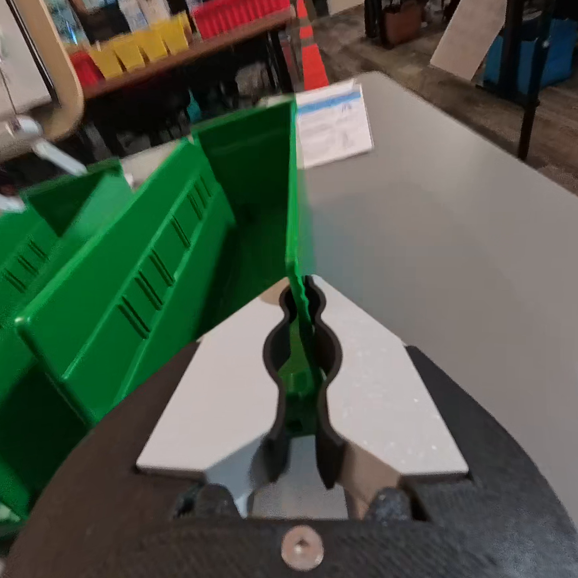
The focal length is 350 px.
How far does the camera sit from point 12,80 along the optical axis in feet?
1.355

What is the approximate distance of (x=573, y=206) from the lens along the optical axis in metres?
0.263

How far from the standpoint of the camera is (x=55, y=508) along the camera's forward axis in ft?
0.191

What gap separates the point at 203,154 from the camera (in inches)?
13.63

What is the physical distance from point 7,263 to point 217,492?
1.079ft

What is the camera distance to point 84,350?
5.77 inches

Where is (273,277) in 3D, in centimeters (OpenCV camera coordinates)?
(-1.2, -0.8, 29.6)

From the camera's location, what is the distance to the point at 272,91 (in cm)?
396.4

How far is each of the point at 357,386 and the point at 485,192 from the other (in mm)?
299

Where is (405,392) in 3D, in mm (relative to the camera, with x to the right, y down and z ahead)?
(27, 24, 77)

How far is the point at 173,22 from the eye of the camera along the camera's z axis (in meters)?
1.527

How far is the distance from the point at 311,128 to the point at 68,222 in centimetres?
36.8

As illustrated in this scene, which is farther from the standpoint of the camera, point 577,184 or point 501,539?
point 577,184

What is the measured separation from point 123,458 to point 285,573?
0.037 meters

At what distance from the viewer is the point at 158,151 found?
0.721 metres
